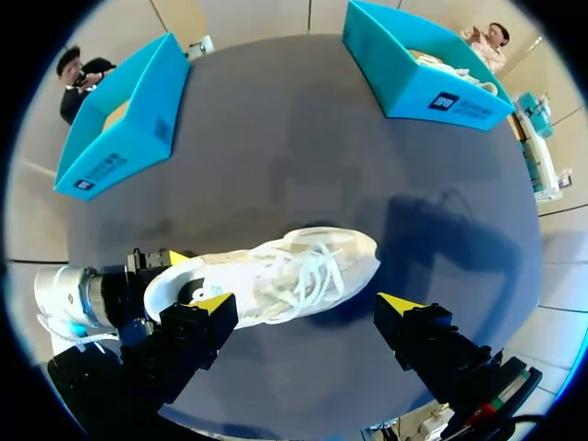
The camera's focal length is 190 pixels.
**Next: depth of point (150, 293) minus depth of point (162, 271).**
-6.1 cm

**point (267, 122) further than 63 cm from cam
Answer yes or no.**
no

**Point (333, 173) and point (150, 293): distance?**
29.3 cm

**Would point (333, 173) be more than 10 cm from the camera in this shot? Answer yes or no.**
yes

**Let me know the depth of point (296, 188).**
27.9 cm

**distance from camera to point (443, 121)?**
30.1 cm

